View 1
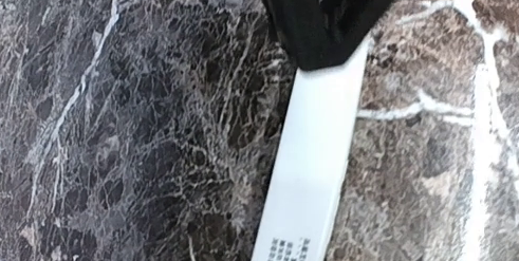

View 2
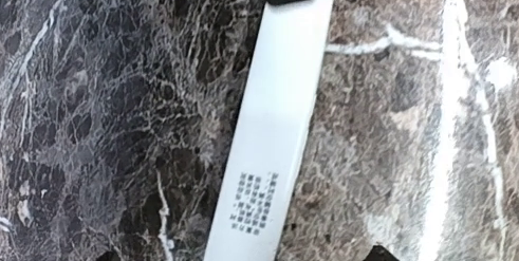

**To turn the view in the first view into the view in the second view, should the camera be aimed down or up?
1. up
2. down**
2

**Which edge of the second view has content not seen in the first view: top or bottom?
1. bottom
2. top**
1

